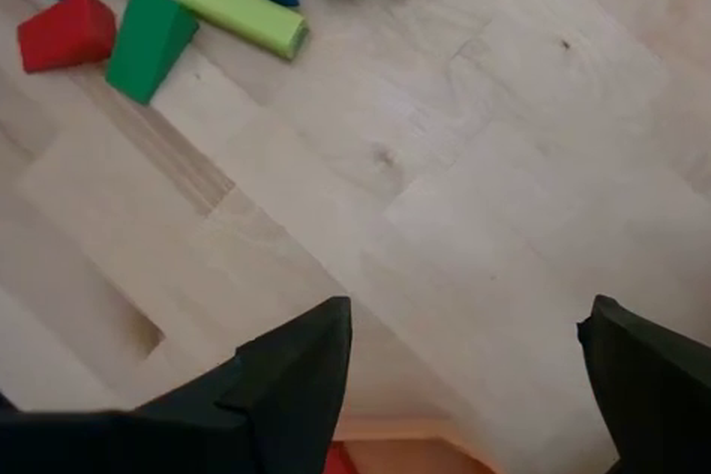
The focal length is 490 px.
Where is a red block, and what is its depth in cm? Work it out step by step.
Position in the image: (68, 36)
Endpoints: (19, 37), (114, 21)
Size in the image = √((114 − 19)² + (37 − 21)²) = 96 px
Actual size ≈ 5.8 cm
Distance = focal length × actual size / size in the image = 490 × 5.8 / 96 = 29.6 cm
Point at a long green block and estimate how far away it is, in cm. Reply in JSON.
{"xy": [158, 29], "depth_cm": 27.9}
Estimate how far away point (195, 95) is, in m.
0.29
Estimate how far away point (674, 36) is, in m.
0.30
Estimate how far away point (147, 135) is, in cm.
29.4
